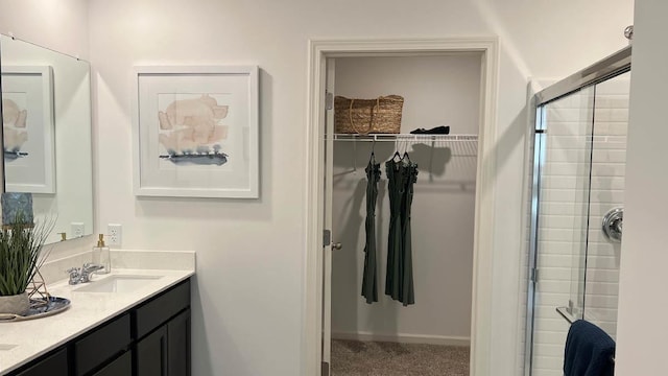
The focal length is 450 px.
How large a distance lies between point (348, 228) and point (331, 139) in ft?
4.32

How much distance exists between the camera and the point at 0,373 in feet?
4.15

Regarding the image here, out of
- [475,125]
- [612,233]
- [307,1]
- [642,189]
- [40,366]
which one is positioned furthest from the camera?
[475,125]

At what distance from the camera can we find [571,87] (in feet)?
6.31

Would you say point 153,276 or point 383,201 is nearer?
point 153,276

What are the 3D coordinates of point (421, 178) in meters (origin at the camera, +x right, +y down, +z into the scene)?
(0.71, -0.08, 3.66)

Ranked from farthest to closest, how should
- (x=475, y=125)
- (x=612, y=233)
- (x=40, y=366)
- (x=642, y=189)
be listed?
(x=475, y=125)
(x=612, y=233)
(x=40, y=366)
(x=642, y=189)

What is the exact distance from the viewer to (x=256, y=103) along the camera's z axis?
2.40 m

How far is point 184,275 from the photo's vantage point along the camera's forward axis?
2416 mm

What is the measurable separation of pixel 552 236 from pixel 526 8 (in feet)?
3.78

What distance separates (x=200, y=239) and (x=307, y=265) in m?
0.61

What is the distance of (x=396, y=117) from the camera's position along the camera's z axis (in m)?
3.29

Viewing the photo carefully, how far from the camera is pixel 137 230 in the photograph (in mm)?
2531

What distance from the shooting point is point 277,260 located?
2.46 meters

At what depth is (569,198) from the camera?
7.24 ft

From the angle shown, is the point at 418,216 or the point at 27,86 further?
the point at 418,216

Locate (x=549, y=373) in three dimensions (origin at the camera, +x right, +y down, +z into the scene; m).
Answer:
(1.08, 0.93, 2.26)

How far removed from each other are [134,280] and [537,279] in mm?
2118

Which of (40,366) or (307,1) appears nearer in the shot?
(40,366)

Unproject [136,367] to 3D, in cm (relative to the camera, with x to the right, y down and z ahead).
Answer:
(-88, 80, 200)

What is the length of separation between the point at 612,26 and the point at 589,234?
104 cm

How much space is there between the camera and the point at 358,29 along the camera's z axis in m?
2.36

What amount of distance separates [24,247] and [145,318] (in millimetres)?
582
